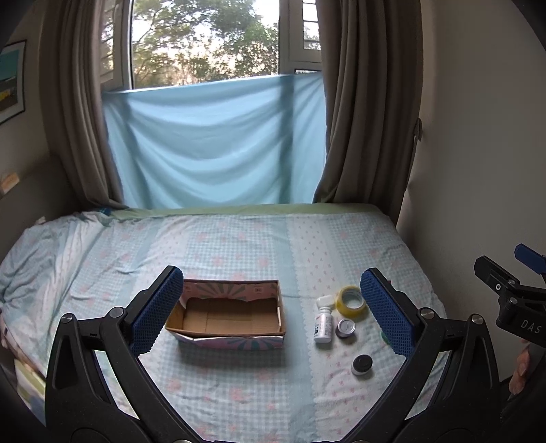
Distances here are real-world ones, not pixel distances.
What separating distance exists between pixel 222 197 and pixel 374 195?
2.920 feet

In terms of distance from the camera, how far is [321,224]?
2.980 ft

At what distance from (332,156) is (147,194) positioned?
115.5 centimetres

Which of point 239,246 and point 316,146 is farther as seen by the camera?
point 316,146

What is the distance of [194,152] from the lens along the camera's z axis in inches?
42.61

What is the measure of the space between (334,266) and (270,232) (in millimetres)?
300

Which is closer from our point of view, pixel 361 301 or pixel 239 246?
pixel 361 301

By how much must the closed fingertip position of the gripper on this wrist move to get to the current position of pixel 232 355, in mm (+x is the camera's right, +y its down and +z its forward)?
(-111, 370, 334)

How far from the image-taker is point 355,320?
545 millimetres

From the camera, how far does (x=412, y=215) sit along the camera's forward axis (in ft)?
3.067

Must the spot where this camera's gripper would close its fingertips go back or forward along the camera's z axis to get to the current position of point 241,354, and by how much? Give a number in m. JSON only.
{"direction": "forward", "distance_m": 0.341}

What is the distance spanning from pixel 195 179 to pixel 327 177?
745 mm

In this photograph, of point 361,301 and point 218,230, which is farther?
point 218,230

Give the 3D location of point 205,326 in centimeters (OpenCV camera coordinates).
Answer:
(-20.4, 35.2, 53.2)

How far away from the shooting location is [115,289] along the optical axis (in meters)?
0.591

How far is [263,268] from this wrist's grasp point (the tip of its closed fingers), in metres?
0.624

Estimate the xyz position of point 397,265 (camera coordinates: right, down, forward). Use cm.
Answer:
(48.4, 22.5, 69.8)

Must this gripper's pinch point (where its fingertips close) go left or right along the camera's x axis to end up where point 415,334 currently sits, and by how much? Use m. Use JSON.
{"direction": "right", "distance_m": 0.057}

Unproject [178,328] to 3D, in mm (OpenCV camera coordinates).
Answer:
(-275, 350, 494)

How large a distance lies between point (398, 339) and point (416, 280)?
77.4 cm

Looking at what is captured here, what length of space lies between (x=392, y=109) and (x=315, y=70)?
42.5 centimetres

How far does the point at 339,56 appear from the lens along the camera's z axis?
2.241 feet

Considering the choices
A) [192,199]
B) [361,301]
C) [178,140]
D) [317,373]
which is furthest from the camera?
[192,199]

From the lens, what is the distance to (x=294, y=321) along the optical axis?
1.848ft

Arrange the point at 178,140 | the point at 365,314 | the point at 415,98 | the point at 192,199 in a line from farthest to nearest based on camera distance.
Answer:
1. the point at 192,199
2. the point at 178,140
3. the point at 415,98
4. the point at 365,314

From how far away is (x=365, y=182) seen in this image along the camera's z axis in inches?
40.10

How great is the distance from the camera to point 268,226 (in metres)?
0.910
